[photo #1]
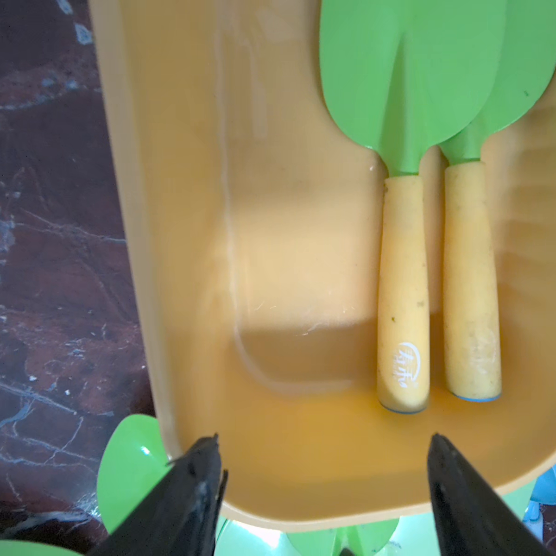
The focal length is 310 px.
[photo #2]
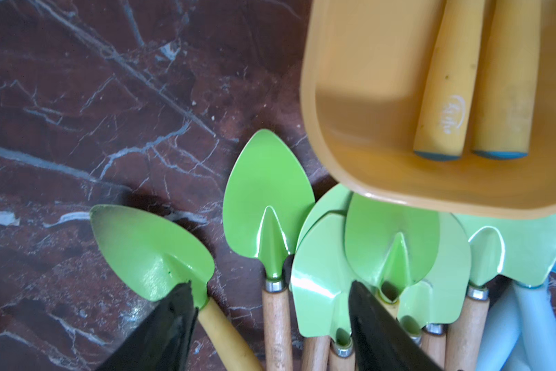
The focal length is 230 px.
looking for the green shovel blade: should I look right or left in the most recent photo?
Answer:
Left.
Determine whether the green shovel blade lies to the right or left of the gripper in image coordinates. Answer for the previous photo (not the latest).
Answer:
Right.
